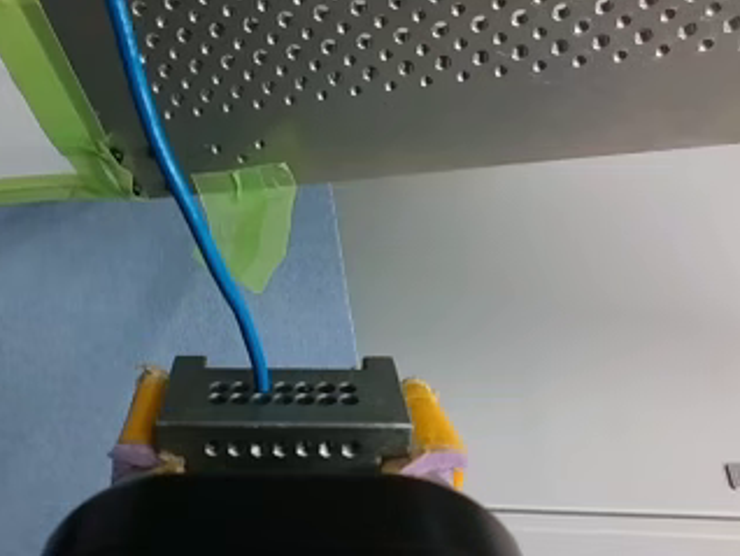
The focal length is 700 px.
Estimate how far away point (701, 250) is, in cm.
62.7
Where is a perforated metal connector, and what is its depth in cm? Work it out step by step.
Location: (329, 422)
Edges: (161, 414), (406, 414)
Span in the image = 406 - 161 = 245 px
True span ~ 3.9 cm
Depth = focal length * true span / span in the image = 700 * 3.9 / 245 = 11.1 cm
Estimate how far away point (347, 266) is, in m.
0.671
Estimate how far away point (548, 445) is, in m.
0.731
